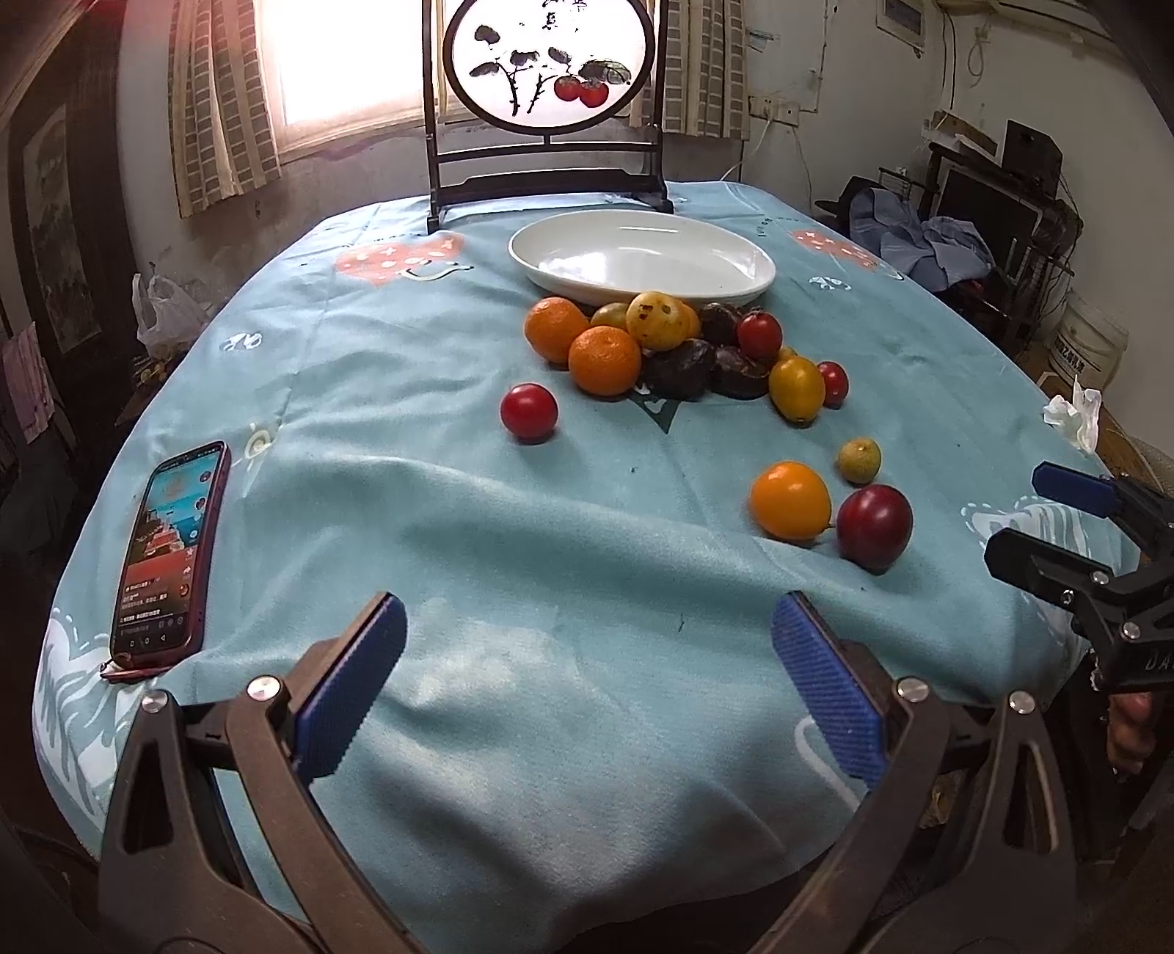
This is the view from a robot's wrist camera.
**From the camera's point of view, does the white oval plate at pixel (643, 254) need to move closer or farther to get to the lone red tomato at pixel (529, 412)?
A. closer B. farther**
A

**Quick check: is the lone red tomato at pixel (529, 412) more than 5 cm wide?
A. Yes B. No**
B

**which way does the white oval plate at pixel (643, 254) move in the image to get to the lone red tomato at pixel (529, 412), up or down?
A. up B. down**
B

